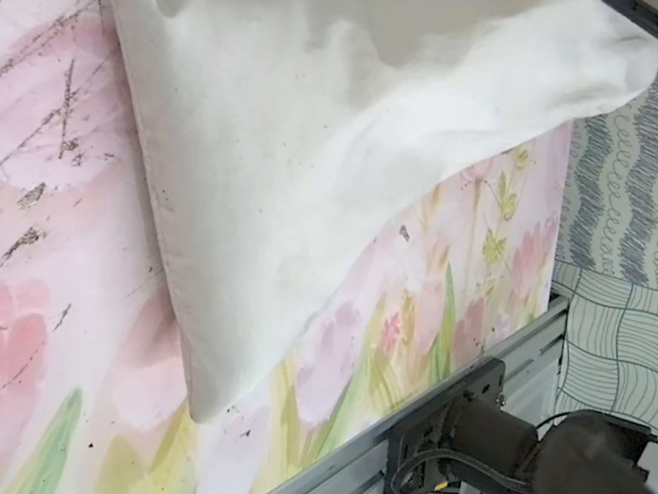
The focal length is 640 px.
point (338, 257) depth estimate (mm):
325
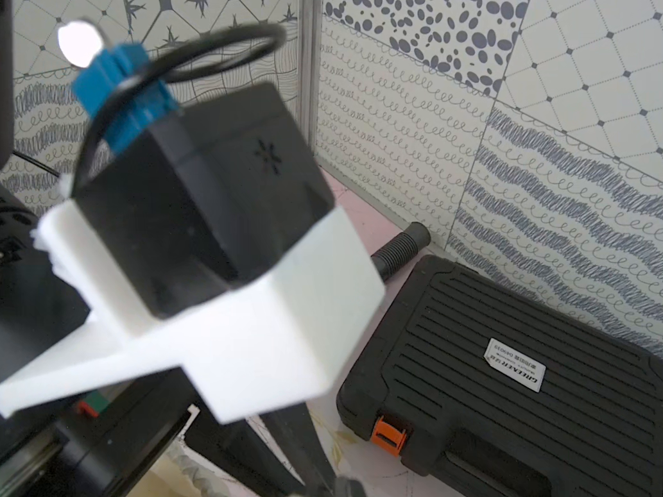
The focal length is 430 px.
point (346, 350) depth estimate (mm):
72
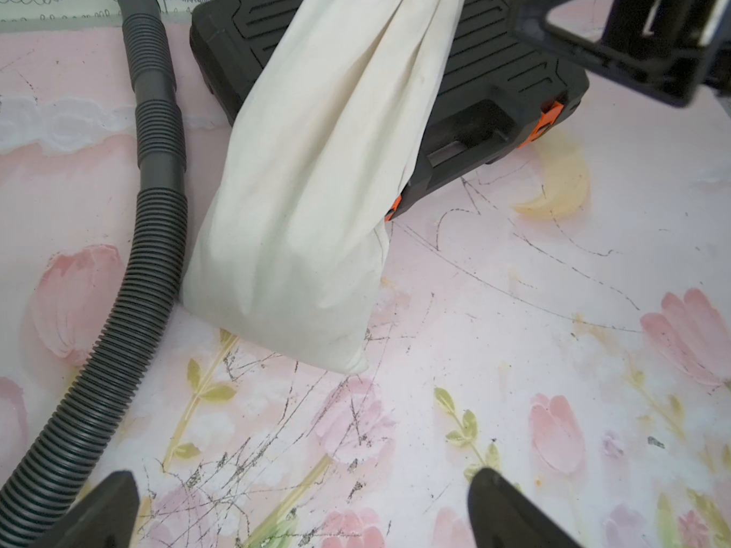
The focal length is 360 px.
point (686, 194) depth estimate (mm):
547
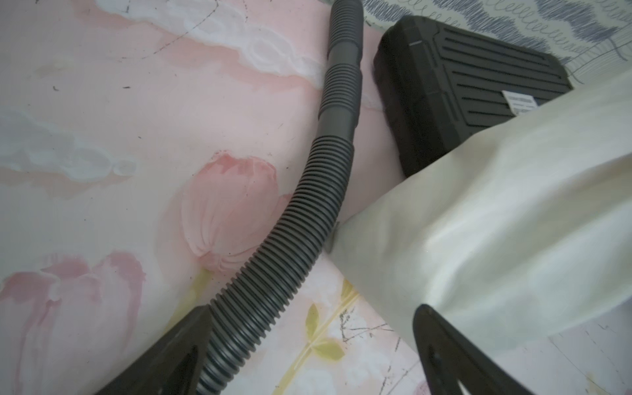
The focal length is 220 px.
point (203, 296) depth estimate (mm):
178
